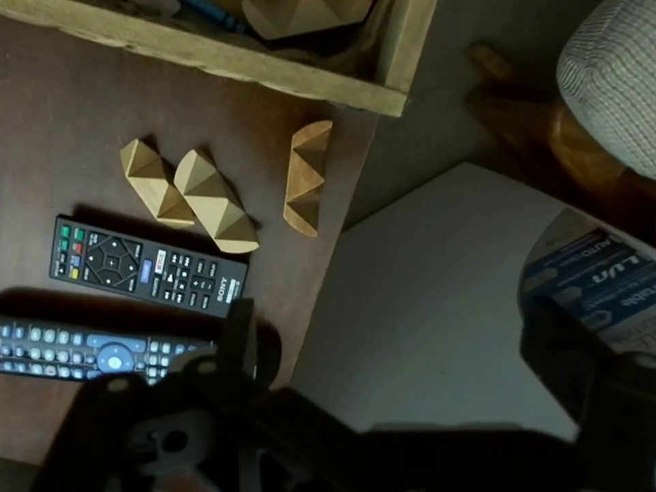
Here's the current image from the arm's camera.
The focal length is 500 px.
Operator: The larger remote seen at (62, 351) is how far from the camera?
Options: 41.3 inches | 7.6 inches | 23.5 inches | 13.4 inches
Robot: 13.4 inches
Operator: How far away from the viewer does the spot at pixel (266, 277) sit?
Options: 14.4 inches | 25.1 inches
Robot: 14.4 inches
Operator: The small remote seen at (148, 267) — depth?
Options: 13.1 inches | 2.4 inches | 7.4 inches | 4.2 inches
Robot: 13.1 inches
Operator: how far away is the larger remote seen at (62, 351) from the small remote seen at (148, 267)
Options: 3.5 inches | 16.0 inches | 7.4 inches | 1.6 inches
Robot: 3.5 inches
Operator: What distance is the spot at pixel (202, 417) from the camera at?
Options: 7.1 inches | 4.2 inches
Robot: 4.2 inches
